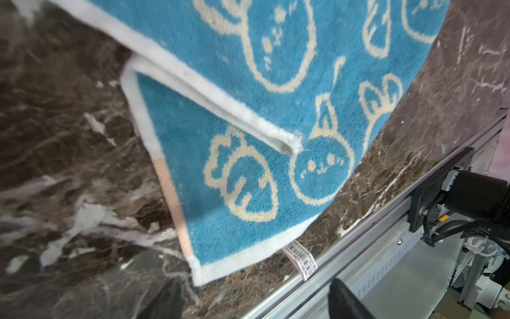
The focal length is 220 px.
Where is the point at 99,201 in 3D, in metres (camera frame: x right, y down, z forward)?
(-0.069, 0.017, 0.094)

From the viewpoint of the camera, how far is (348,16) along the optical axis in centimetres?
12.6

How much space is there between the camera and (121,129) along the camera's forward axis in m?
0.092

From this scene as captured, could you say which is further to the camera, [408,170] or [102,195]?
[408,170]

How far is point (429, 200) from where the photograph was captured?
0.322 meters

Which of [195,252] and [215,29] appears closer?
[215,29]

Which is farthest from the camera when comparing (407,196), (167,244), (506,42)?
(506,42)

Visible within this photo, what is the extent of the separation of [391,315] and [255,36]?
530 mm

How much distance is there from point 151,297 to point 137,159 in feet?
0.254

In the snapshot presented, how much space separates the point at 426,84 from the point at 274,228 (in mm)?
227

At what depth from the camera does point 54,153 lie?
0.267 feet

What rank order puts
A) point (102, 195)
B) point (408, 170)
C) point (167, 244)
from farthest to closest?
point (408, 170)
point (167, 244)
point (102, 195)

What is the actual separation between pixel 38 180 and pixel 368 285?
362mm

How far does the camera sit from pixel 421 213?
31.6 centimetres

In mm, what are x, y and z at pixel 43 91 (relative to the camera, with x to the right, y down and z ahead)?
(-75, -22, 76)

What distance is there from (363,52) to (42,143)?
0.172m

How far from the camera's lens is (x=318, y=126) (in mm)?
147

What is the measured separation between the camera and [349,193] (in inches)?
8.26

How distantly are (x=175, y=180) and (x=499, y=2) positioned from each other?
44.1cm

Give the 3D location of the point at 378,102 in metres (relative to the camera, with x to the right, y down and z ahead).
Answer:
(0.089, -0.038, 0.158)

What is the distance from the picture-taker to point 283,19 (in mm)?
104

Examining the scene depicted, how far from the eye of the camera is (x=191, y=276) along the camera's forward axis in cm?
12.9
